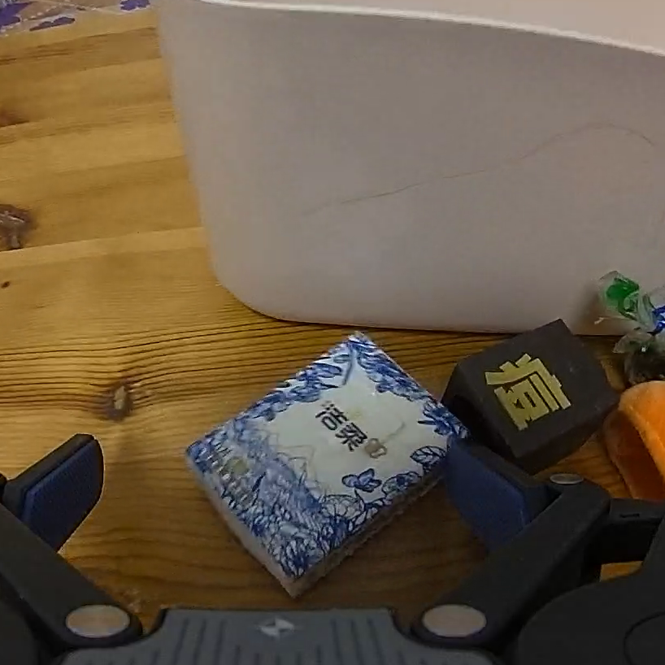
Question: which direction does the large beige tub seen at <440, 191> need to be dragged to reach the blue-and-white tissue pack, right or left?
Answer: left

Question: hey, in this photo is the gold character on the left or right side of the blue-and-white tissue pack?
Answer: right

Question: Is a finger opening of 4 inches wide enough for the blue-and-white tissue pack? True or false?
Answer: true

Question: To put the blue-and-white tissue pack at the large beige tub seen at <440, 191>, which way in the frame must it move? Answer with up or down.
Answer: up

